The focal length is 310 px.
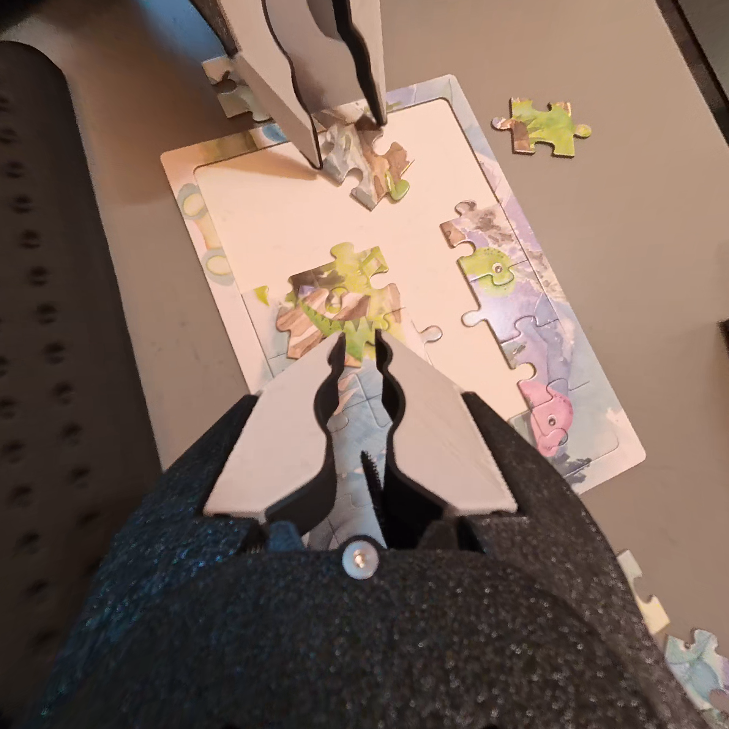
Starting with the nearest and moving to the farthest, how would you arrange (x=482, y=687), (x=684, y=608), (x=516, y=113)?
(x=482, y=687) → (x=684, y=608) → (x=516, y=113)

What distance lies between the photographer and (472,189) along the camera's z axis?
21.6cm

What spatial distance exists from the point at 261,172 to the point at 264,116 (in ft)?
0.136

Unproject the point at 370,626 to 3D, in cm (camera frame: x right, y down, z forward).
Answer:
(0.1, 3.8, 4.4)

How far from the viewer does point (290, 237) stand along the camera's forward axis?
0.651ft

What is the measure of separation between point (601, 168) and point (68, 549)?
401 millimetres

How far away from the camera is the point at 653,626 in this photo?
18.3 cm

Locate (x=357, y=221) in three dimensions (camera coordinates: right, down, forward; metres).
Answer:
(-0.005, -0.095, 0.204)

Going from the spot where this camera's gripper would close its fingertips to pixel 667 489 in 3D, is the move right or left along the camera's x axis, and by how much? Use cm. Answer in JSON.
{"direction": "right", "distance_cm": 19.6}

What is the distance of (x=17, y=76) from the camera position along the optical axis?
177 millimetres

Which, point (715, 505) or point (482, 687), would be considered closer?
point (482, 687)

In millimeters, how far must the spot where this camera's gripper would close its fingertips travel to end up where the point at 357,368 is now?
42

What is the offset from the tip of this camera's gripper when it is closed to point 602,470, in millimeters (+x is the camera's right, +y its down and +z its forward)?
(152, 83, 42)

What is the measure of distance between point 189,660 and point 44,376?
18.0 cm

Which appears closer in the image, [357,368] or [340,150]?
[357,368]

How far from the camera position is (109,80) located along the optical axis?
20.2 cm

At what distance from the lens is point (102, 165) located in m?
0.193

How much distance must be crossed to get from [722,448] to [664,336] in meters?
0.082

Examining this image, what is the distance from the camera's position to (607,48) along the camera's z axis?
245mm

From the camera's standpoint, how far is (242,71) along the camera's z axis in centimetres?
15.5

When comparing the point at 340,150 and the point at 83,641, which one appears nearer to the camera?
the point at 83,641

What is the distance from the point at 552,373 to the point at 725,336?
0.446 ft

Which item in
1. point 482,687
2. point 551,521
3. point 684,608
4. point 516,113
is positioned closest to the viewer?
point 482,687

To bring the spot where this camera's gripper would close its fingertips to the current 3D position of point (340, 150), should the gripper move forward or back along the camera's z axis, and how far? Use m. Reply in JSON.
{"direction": "forward", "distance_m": 0.058}

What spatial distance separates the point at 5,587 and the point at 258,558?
17.7 centimetres

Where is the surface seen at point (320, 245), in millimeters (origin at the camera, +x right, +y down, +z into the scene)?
(-29, -78, 199)

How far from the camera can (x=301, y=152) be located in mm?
190
